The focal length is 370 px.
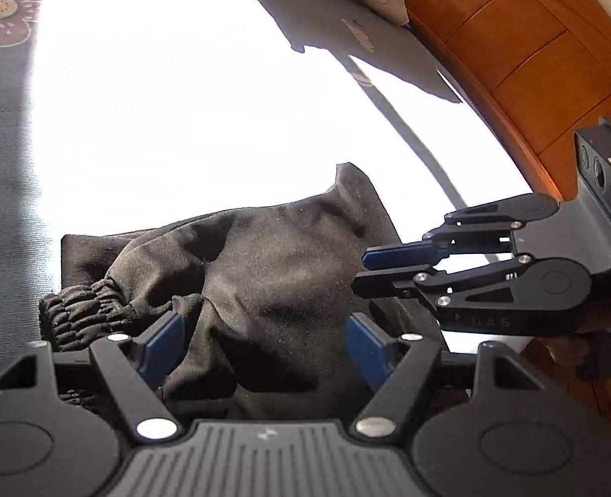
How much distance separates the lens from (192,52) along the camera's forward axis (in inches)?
14.51

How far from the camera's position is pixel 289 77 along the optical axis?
0.460 m

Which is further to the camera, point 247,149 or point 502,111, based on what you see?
point 502,111

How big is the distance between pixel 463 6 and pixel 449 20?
3.15 inches

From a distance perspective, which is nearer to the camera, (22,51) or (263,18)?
(22,51)

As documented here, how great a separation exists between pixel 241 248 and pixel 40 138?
17.4 cm

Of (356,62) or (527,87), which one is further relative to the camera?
(527,87)

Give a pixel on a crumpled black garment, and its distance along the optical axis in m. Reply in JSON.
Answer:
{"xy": [261, 264], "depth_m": 0.254}

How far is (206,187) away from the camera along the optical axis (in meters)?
0.283

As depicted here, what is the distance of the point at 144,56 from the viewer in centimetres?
32.0

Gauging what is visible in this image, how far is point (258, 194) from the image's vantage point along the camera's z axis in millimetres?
311

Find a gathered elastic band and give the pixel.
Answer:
(86, 309)

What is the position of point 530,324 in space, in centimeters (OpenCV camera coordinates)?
(9.1, 3.1, 12.8)

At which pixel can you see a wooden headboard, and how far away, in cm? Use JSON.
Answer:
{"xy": [520, 34], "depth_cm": 93.2}

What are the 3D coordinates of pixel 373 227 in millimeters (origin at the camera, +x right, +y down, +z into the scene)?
(66, -20, 353)

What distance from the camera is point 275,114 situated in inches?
15.43

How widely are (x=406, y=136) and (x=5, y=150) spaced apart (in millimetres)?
541

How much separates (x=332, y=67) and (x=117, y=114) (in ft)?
1.320

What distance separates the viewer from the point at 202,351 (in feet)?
0.598

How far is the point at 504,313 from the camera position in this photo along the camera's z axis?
0.132 metres
